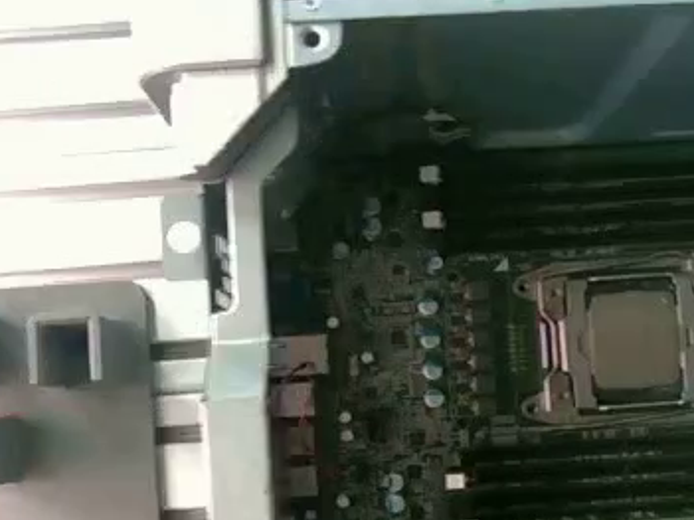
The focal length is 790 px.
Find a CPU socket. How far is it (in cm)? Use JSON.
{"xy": [629, 325], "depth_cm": 35.4}
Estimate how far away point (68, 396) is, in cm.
36.5
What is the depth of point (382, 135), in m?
0.333
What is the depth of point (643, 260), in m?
0.358
